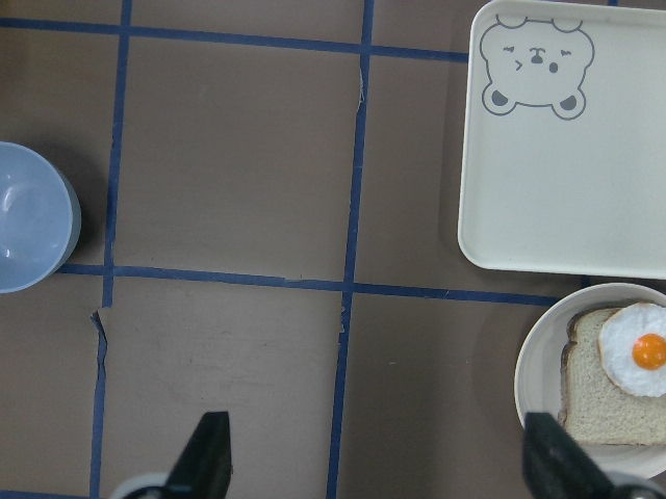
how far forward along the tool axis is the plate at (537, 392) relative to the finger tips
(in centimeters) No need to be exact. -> 31 centimeters
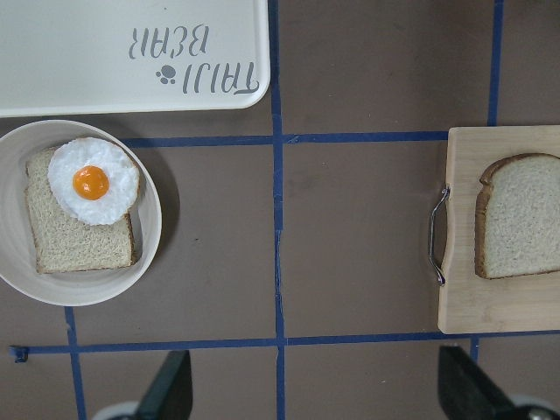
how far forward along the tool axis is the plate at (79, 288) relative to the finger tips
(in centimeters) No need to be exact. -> 29 centimeters
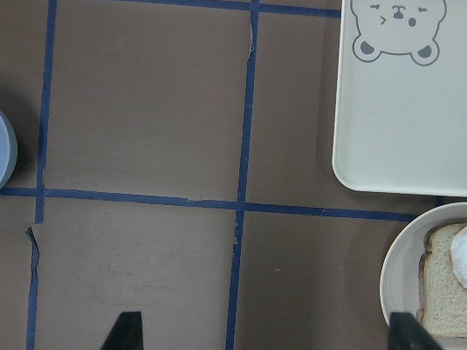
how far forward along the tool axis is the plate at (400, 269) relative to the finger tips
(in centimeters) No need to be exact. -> 32 centimeters
